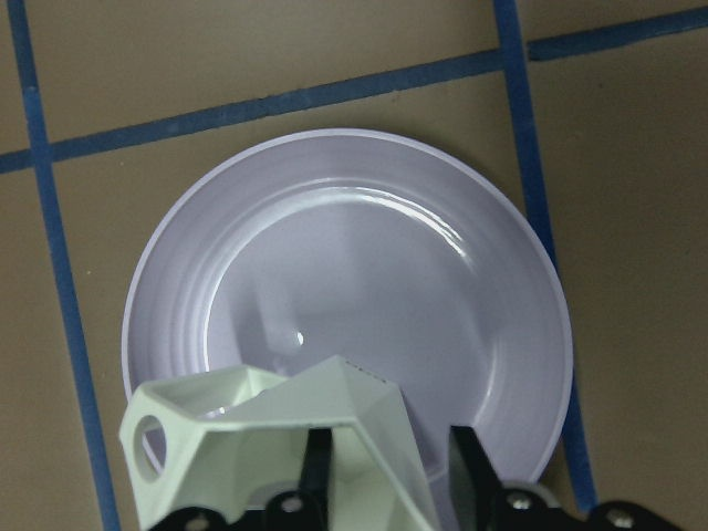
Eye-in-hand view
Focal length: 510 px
Q: What is the pale lavender plate at column 365, row 266's position relative to the fingertips, in the tool frame, in m? Tell me briefly.
A: Should be 0.008 metres left, 0.050 metres up and 0.084 metres forward.
